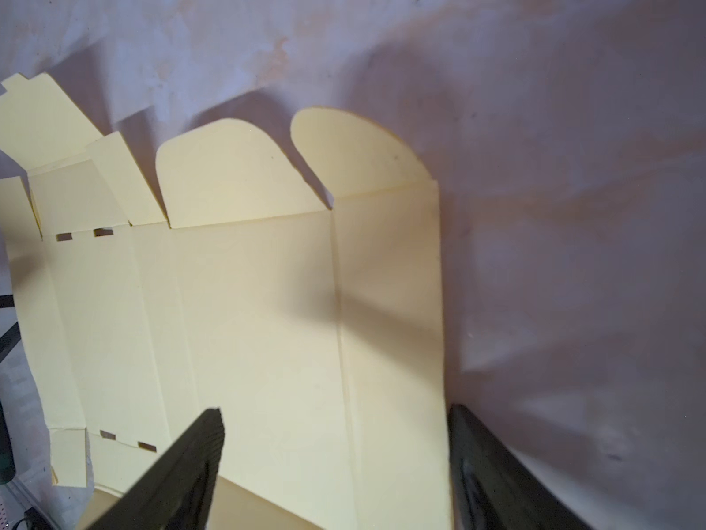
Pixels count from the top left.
**Question:** Depth of the spot at pixel 151,270 from the viewer (meters)? Reply in plain English.
**Answer:** Estimated at 0.154 m.

**Question:** What's the range from the camera to the spot at pixel 659,65 (meters)? Reply in plain English.
**Answer:** It's about 0.068 m away.

**Question:** In this picture, how far from the camera is the spot at pixel 610,448 (meters)? Reply in plain English.
**Answer:** Its depth is about 0.086 m.

